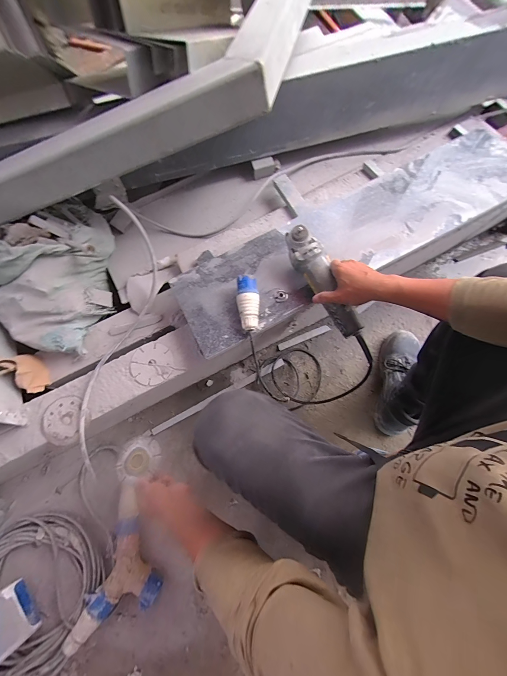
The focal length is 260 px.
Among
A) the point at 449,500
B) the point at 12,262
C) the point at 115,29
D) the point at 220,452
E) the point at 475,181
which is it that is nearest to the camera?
the point at 449,500

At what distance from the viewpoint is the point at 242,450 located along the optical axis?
1.034 ft

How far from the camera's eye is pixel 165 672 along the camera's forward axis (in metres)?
0.646

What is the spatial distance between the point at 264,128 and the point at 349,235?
354 mm

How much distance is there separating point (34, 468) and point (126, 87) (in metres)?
0.984

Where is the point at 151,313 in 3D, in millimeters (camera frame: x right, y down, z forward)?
(-274, -67, 710)

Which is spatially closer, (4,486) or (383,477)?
(383,477)

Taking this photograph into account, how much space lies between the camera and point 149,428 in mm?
786

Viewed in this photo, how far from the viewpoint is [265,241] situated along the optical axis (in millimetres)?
652

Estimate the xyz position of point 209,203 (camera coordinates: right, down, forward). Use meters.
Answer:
(-0.139, -0.424, 0.833)

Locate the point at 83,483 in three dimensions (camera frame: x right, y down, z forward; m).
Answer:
(-0.477, 0.409, 0.740)

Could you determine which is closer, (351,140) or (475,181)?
(475,181)

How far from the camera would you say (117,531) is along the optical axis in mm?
676

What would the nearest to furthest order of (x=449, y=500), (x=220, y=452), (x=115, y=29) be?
(x=449, y=500)
(x=220, y=452)
(x=115, y=29)

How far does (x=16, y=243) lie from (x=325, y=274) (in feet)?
2.274

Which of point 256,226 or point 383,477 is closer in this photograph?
point 383,477

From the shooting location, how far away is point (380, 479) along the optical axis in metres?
0.378

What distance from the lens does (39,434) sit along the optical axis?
0.595m

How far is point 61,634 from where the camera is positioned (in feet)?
2.106

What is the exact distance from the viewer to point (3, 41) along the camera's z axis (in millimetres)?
436

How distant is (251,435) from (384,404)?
0.560m

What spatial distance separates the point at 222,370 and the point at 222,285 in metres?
0.305

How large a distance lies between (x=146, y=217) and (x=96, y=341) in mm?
371
